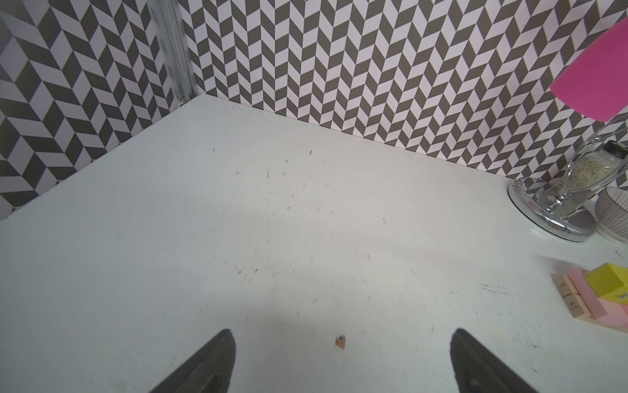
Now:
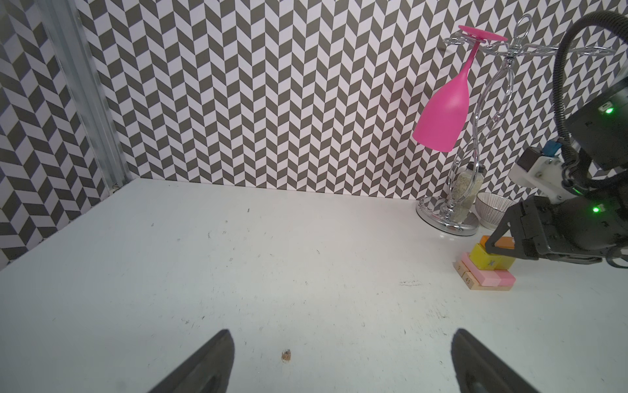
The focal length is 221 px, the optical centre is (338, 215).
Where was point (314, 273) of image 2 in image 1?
[378, 247]
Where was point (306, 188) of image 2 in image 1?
[375, 136]
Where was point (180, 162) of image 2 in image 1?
[244, 82]
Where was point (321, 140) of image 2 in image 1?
[408, 78]
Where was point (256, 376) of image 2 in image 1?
[306, 356]
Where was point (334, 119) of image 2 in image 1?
[433, 49]
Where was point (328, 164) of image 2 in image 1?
[408, 111]
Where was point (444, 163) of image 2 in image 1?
[565, 136]
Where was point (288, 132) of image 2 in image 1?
[370, 60]
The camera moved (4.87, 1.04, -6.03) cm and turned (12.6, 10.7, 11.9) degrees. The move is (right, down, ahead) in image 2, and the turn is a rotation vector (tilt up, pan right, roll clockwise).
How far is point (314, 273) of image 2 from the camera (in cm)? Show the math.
Same point in image 1: (378, 247)
Lens distortion: small
With the camera's turn undone = (378, 247) rotated by (-12.6, -10.7, -11.9) degrees = (349, 293)
Parallax in x = 349 - 314 = 35 px
Pixels from centre = 349 - 338 = 11 px
Depth = (focal length × move right - pixels from centre × move ahead) / parallax = (221 × 4.87 - 11 × (-6.03)) / 35 = (1076.27 - (-66.33)) / 35 = 1142.6 / 35 = 32.6 cm
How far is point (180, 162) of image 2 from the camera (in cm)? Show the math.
Same point in image 1: (244, 82)
Lens distortion: small, but non-square pixels can throw off triangulation
Depth by eye ≈ 49.9 cm
